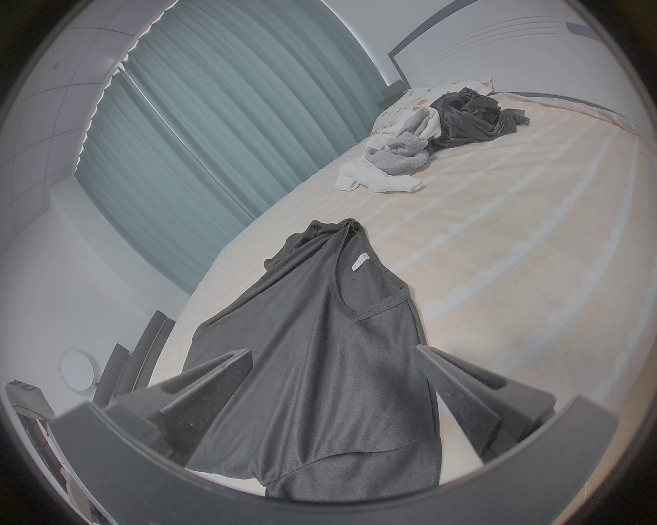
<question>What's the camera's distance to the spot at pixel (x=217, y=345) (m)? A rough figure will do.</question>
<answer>roughly 0.35 m</answer>
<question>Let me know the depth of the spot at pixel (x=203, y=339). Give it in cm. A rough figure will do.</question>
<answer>roughly 43 cm</answer>
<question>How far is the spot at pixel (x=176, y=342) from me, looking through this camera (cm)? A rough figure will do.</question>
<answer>roughly 59 cm</answer>
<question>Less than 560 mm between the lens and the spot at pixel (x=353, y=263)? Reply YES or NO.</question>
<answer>YES</answer>
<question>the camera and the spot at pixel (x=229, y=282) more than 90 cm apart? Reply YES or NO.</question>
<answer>NO</answer>
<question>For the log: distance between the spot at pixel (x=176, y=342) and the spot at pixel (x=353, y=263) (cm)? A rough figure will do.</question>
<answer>roughly 84 cm</answer>
